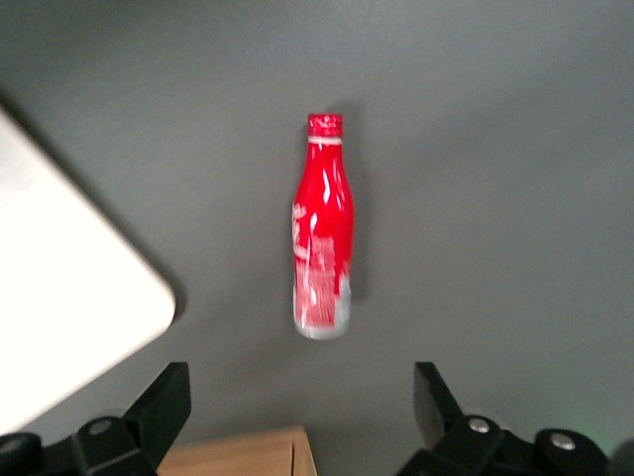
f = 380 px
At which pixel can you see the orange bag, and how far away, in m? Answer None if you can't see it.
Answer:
None
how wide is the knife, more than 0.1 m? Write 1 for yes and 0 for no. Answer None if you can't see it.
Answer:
None
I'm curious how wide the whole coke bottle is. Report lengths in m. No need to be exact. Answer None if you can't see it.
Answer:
I'd estimate 0.05 m.
